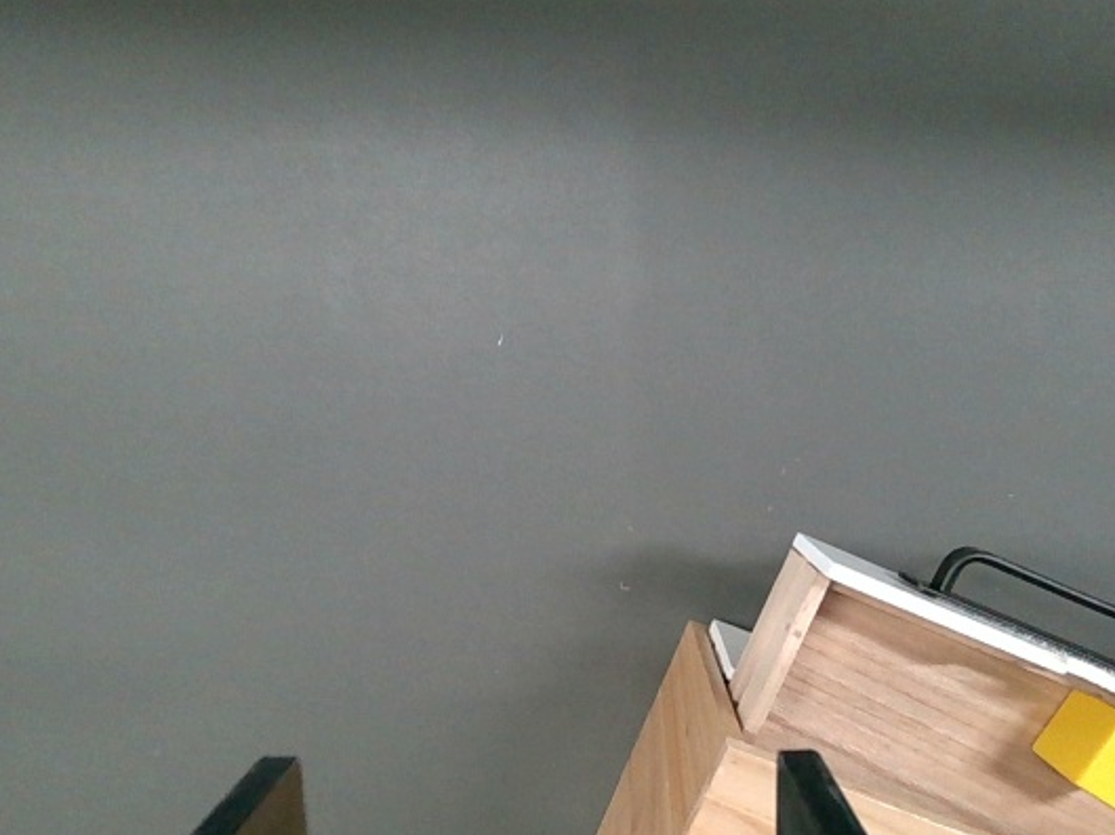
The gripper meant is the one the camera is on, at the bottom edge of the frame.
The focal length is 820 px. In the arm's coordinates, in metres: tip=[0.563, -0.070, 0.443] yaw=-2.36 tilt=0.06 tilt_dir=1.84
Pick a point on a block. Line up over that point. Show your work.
Block: pixel (1109, 754)
Where the gripper would land: (600, 496)
Gap right in the picture ≈ 0.292 m
Gap up in the picture ≈ -0.129 m
Picture right, in the arm's axes = (cos(yaw), sin(yaw)) = (cos(-2.36), sin(-2.36)) = (-0.710, -0.704)
Picture up, in the arm's axes = (-sin(yaw), cos(yaw)) = (0.704, -0.710)
Move = gap right × picture right + gap up × picture up = 0.292 × (-0.710, -0.704) + (-0.129) × (0.704, -0.710) = (-0.298, -0.114) m
Goal = tip + move = (0.563, -0.070) + (-0.298, -0.114) = (0.265, -0.184) m
Distance to move = √((-0.298)² + (-0.114)²) = 0.319 m
Lined up before the move (within 0.02 m)? 0.319 ≥ 0.02, so no
